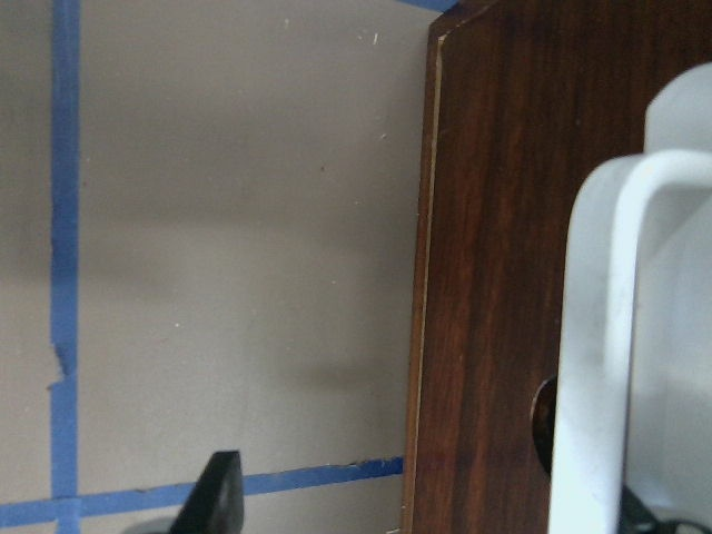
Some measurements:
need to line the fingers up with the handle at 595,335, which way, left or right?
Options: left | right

right

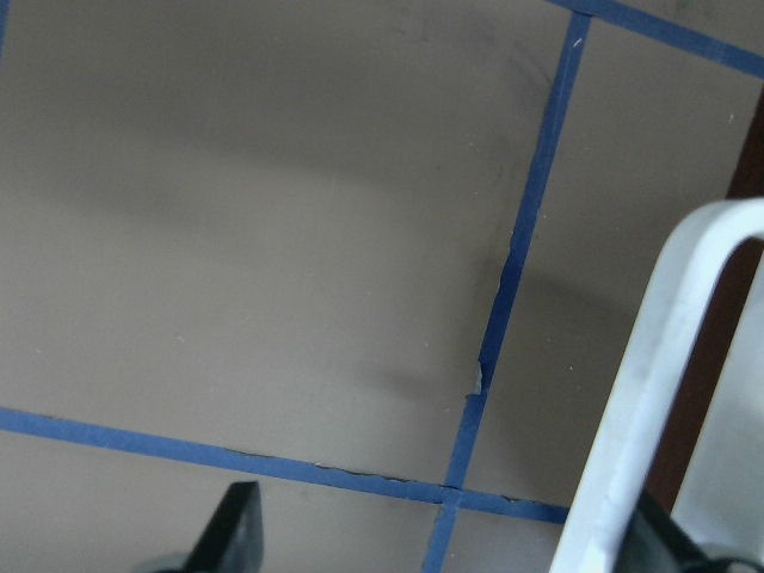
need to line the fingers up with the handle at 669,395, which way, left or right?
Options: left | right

right

